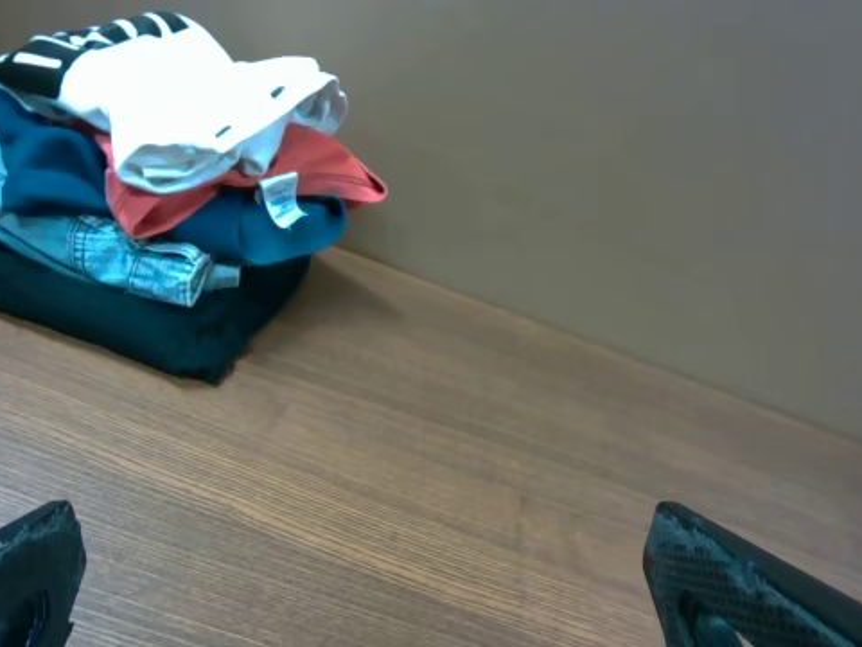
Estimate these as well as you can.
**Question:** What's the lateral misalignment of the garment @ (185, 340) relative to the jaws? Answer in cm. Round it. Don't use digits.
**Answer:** twelve centimetres left

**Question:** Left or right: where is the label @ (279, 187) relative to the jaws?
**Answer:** left

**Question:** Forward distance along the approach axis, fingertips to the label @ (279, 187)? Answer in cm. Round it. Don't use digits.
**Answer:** thirty-four centimetres

